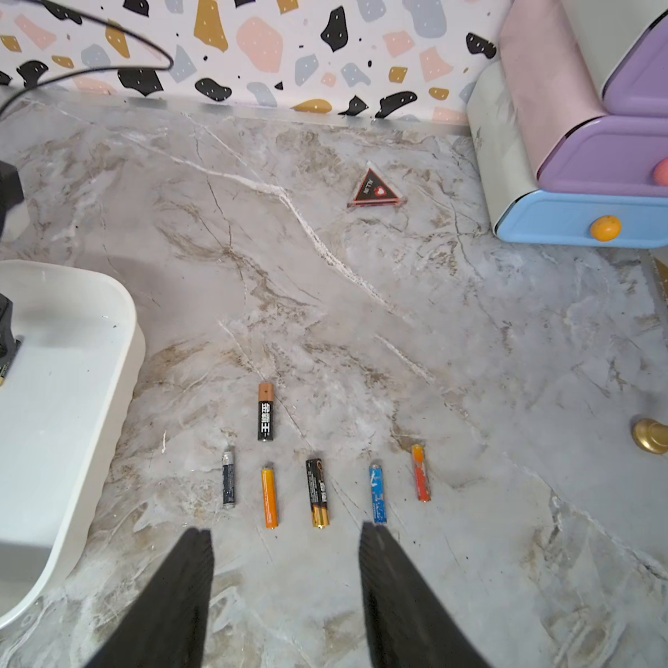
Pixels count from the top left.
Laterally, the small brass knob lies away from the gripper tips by 323 mm to the right.
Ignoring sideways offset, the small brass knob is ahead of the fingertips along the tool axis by 192 mm.
